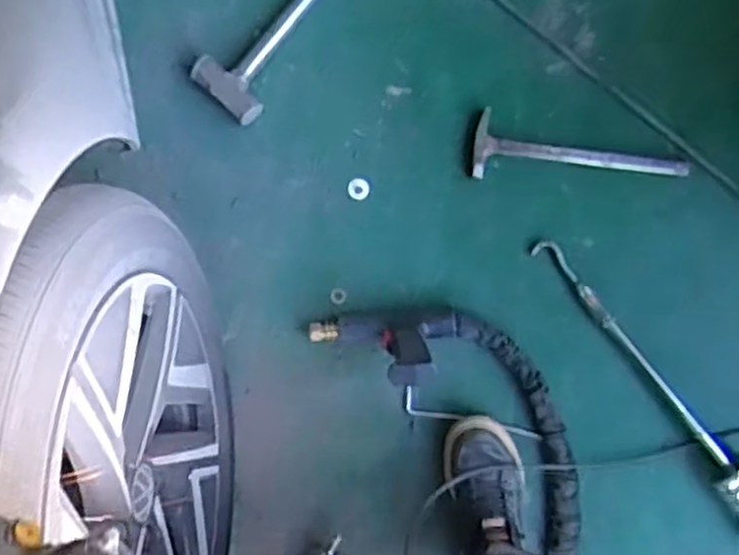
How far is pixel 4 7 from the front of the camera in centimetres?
54.7

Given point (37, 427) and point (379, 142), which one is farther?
point (379, 142)

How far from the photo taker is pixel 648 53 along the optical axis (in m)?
1.022

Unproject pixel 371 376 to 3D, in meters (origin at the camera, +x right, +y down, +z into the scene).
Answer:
(0.004, 0.146, 1.122)

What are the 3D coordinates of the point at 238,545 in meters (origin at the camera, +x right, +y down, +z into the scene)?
(-0.195, 0.400, 1.126)

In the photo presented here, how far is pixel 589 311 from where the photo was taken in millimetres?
1062

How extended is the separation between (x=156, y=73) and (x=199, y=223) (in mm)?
228

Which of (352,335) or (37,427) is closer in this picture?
(37,427)

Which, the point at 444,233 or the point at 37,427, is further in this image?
the point at 444,233

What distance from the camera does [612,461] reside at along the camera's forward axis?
3.515 ft

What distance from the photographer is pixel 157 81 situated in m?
1.113

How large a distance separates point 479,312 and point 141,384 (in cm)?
49.8

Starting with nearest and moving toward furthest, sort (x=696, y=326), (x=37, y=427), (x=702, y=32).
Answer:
(x=37, y=427), (x=702, y=32), (x=696, y=326)

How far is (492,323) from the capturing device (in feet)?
3.508

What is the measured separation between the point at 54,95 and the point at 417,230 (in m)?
0.605

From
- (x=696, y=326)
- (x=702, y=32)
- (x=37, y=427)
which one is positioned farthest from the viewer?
(x=696, y=326)

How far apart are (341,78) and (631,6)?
0.405 m

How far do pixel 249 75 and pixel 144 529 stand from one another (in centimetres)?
62.9

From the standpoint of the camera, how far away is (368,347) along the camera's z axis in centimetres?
112.0

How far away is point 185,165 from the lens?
112.1 centimetres

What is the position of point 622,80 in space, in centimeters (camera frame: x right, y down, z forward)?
(34.6, -27.0, 103.6)

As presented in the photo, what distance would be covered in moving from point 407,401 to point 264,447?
22.5 centimetres

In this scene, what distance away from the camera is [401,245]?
1.107 m
